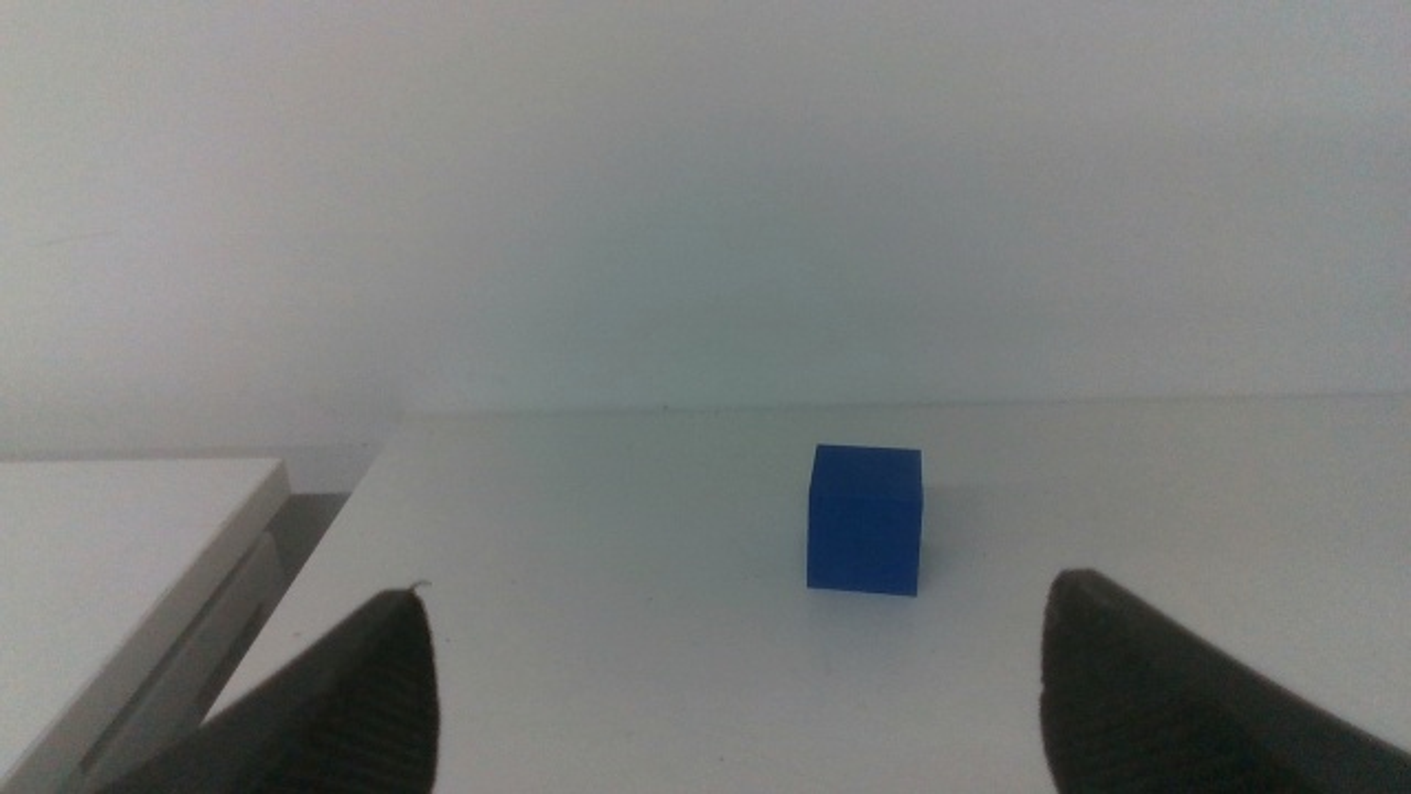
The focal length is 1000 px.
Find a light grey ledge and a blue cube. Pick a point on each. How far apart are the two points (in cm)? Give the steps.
Light grey ledge: at (131, 552), depth ≈ 51.6 cm
Blue cube: at (865, 521), depth ≈ 44.8 cm
Offset in the image plane ≈ 36.9 cm
Depth offset = 51.6 - 44.8 = 6.8 cm
Total distance = √(offset in the image plane² + depth offset²) = √(36.9² + 6.8²) = 37.5 cm
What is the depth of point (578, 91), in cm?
56.5
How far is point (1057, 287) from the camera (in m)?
0.606
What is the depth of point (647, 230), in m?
0.597
